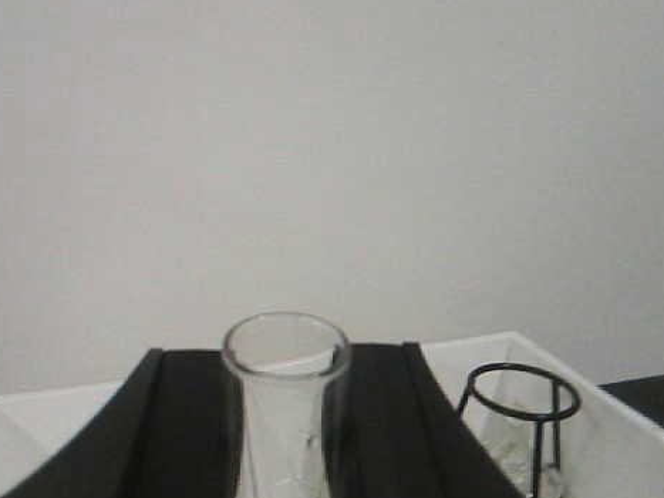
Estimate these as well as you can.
Seen from the camera, the point at 300,20 lies at a depth of 59.0 centimetres.
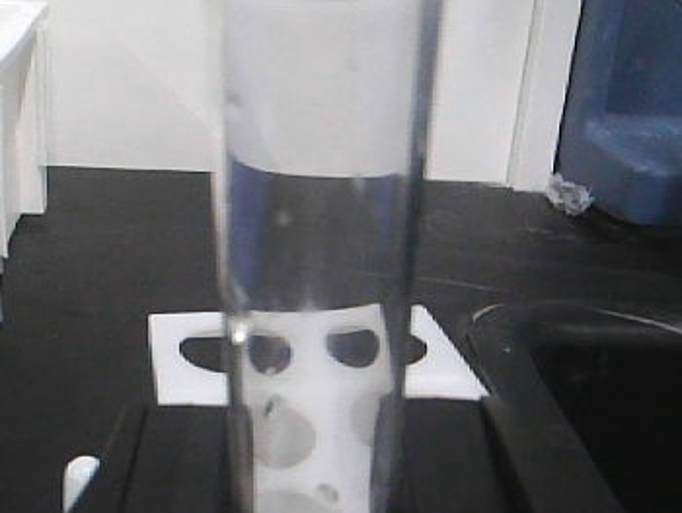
Seen from the camera, the point at 303,236 lies at a depth of 9.1 centimetres.
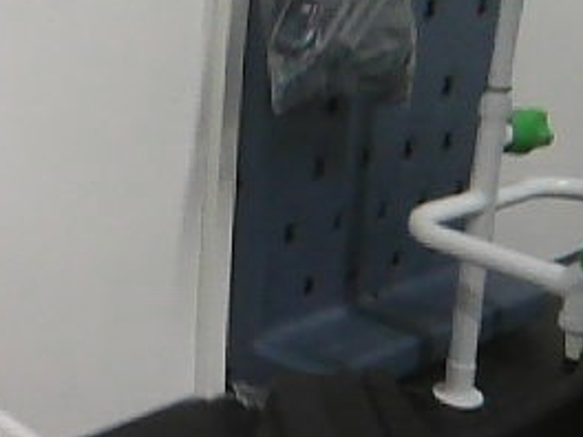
Seen from the camera, the point at 358,385 lies at a depth of 12.6 centimetres.
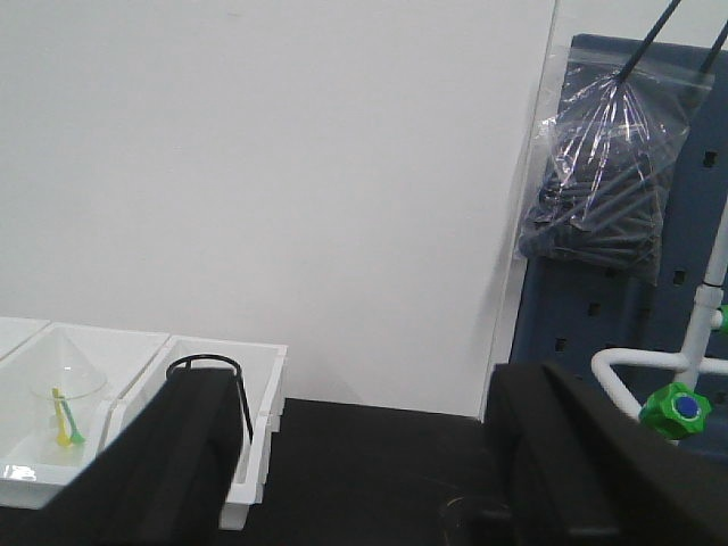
Seen from the camera, the point at 34,290 lies at a depth of 81.5 centimetres.
